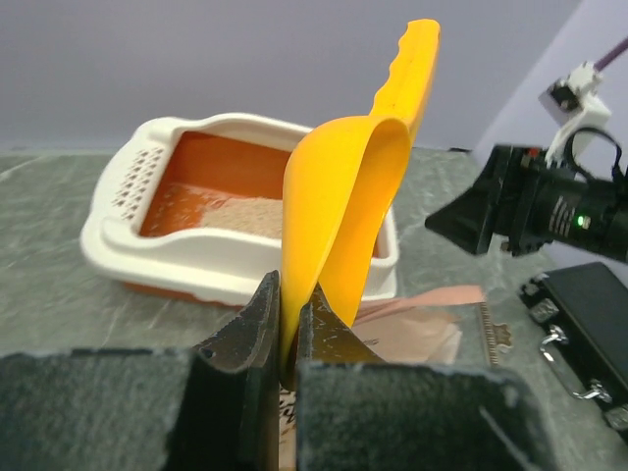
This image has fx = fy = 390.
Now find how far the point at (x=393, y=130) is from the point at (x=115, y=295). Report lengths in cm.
46.5

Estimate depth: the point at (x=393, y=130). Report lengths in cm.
16.7

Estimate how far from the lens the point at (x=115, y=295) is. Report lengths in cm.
50.4

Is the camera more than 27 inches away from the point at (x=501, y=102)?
Yep.

